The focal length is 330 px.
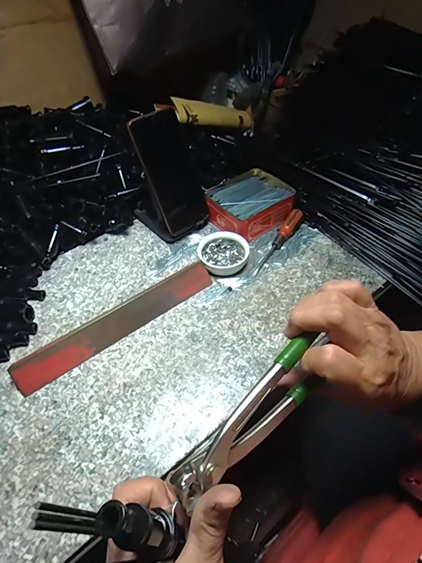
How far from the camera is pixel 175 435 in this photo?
328mm

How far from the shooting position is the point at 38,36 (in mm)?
540

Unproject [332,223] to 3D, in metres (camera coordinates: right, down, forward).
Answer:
(0.192, -0.092, 0.517)

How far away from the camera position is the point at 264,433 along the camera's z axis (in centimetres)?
22.7

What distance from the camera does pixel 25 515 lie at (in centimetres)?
28.9

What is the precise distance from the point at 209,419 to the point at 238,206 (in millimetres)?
321

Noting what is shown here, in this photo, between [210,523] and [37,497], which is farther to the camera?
[37,497]

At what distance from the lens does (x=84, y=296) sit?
1.494 ft

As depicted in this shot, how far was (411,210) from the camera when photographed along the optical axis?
49.4cm

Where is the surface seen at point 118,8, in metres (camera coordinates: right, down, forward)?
(-0.142, -0.420, 0.506)

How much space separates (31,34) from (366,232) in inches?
24.54

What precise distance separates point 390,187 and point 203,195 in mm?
298

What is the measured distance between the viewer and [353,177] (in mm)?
543

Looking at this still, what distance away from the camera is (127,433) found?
0.331 meters

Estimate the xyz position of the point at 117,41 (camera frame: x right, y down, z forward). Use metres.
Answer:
(-0.149, -0.381, 0.522)

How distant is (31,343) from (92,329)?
8.4cm

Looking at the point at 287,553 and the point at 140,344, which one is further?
the point at 287,553

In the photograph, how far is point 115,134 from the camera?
1.917 ft

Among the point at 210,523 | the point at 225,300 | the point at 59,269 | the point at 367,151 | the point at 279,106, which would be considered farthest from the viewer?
the point at 279,106

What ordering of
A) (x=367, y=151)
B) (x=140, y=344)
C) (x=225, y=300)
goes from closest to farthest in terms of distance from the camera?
(x=140, y=344) < (x=225, y=300) < (x=367, y=151)

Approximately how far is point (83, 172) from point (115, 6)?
0.830ft

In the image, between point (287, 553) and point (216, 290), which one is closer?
point (216, 290)

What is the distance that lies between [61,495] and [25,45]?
2.131 ft
